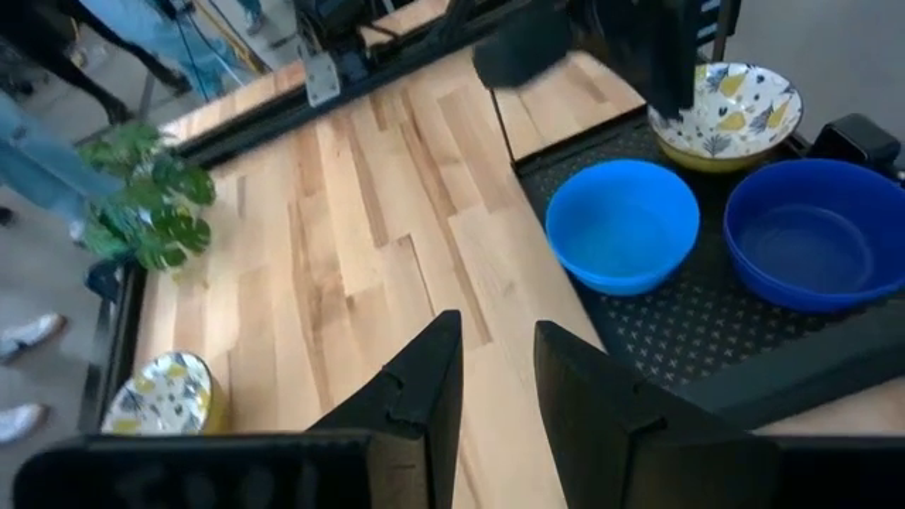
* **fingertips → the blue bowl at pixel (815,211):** 39.0 centimetres
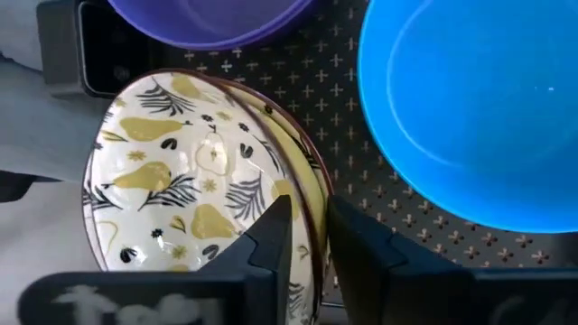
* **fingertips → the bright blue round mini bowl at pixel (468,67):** 10.0 centimetres
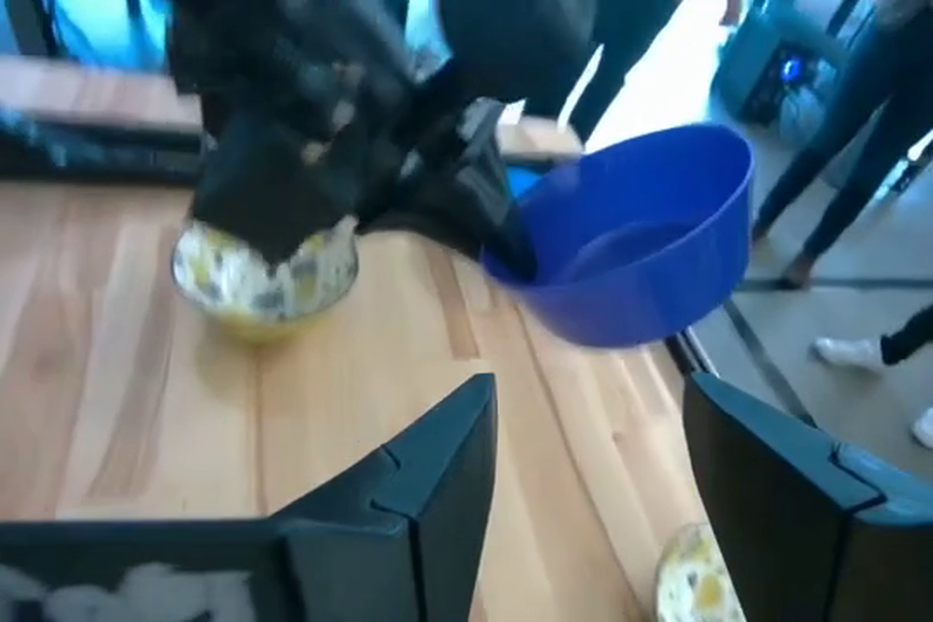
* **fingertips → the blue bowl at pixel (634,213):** 19.1 centimetres
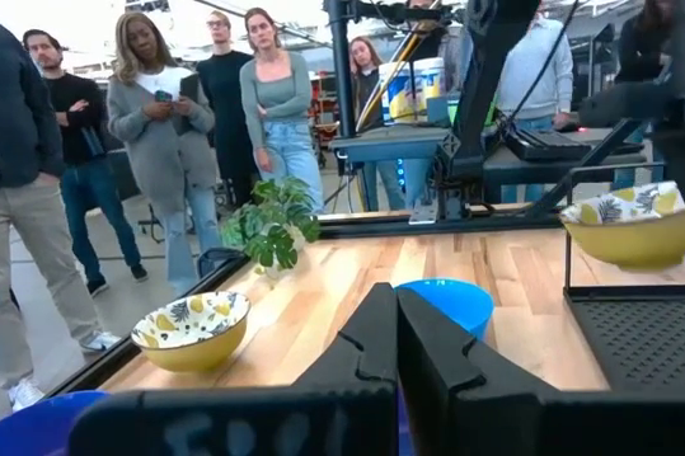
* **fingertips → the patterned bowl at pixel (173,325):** 42.0 centimetres
